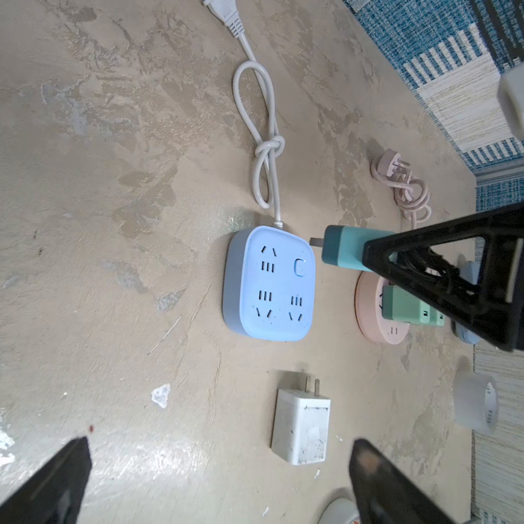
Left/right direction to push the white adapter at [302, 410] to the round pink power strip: right.
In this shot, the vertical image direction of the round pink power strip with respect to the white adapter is up.
